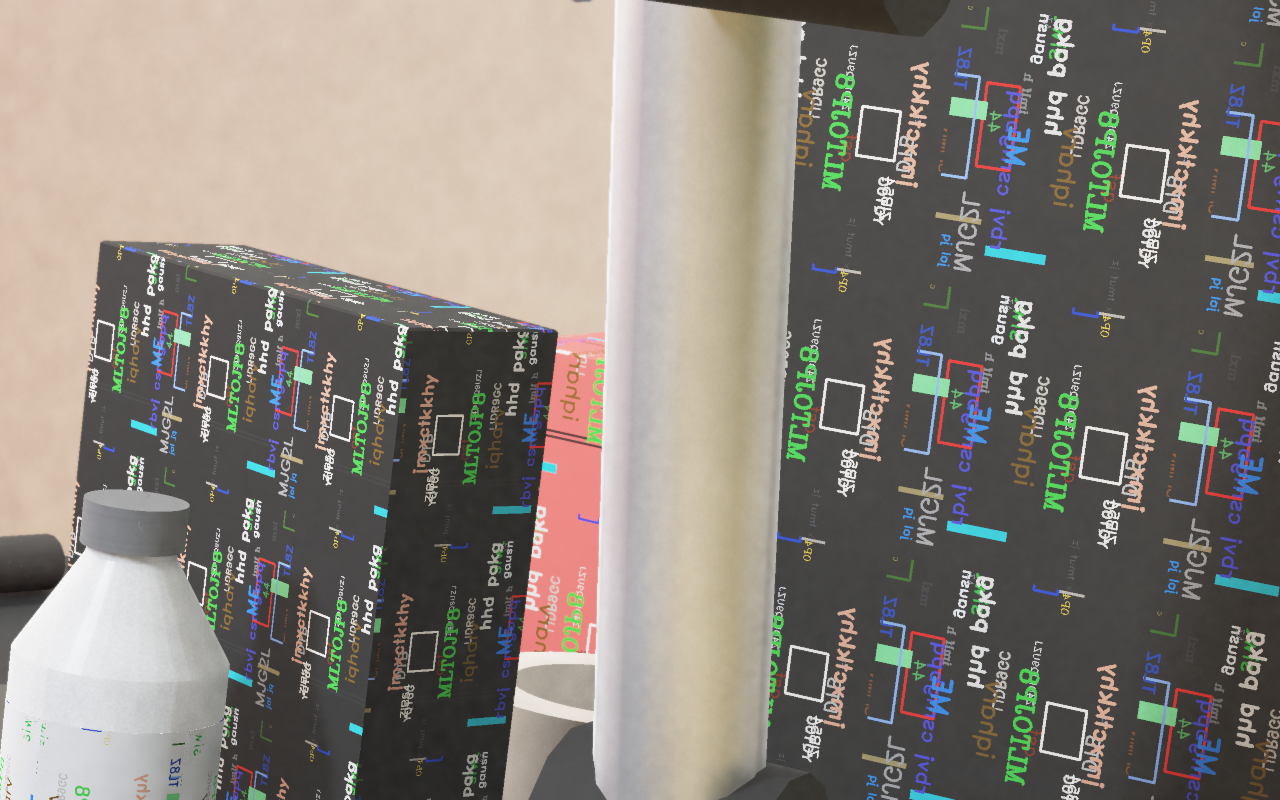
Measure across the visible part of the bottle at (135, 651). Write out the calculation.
True size ≈ 6.0 cm
Edges: (15, 639), (228, 661)
Apparent size = √((228 - 15)² + (661 - 639)²) = 214 px
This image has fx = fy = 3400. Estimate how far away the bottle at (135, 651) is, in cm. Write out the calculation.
Depth = focal length × true size / apparent size = 3400 × 6.0 / 214 = 95.3 cm
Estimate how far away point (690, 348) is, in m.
0.809
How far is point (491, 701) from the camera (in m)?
1.015
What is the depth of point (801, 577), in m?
1.032
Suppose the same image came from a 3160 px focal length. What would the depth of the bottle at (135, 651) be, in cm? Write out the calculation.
Depth = focal length × true size / apparent size = 3160 × 6.0 / 214 = 88.6 cm
